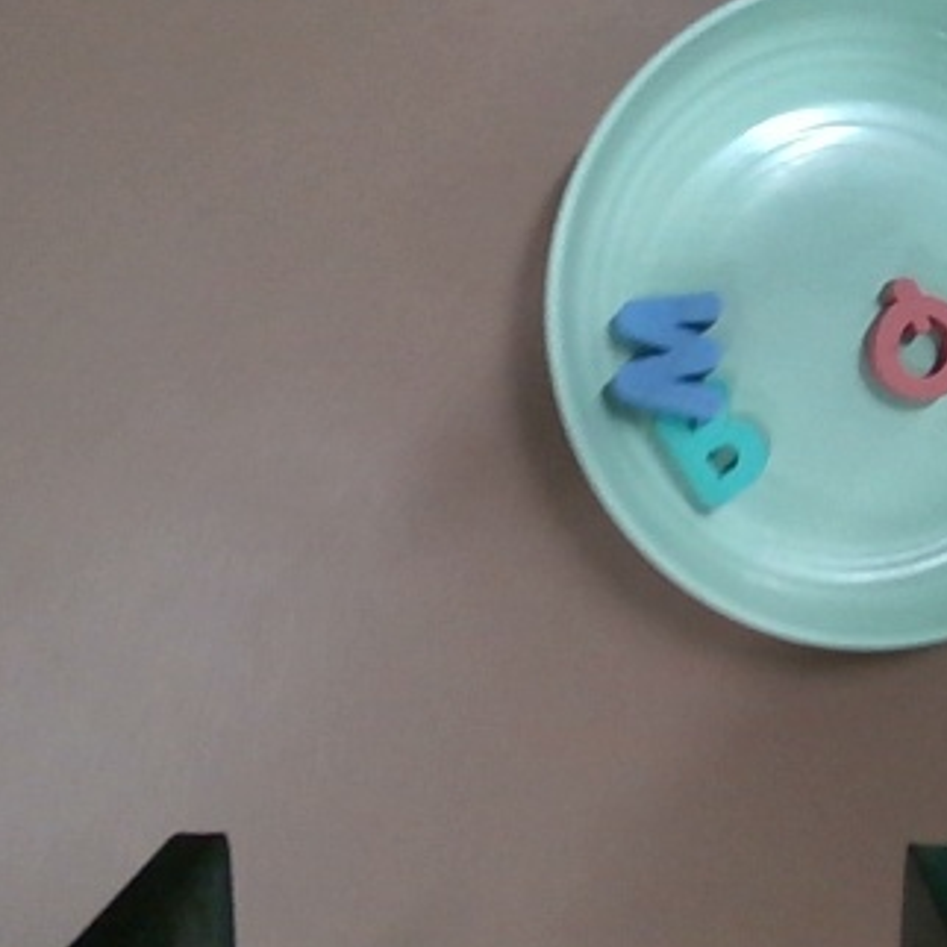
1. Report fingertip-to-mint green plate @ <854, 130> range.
About 26.4 cm straight-line.
